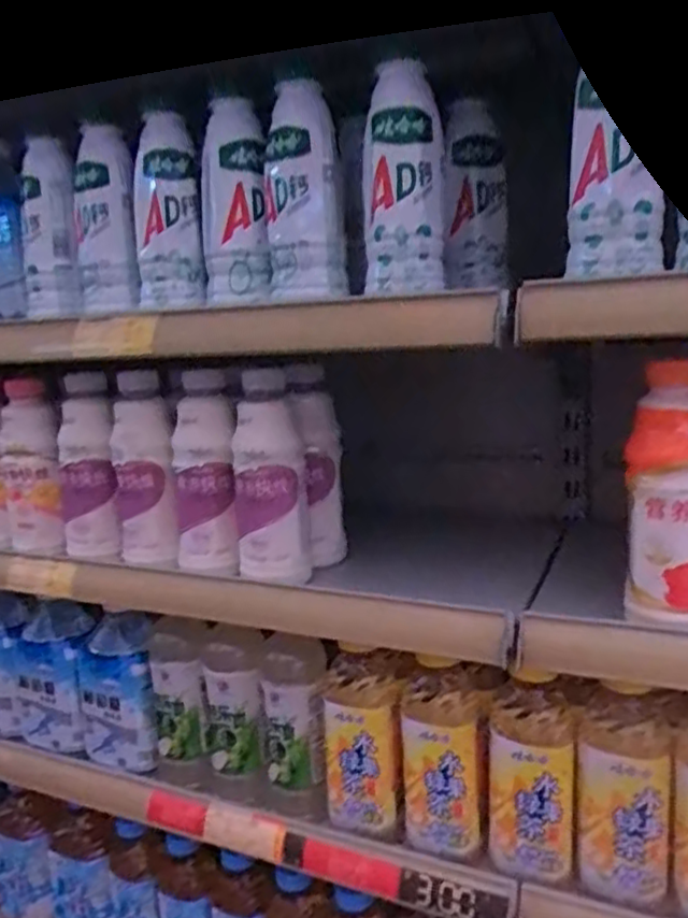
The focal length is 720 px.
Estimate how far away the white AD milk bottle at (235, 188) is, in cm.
62.1
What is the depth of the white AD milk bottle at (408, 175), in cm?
56.1
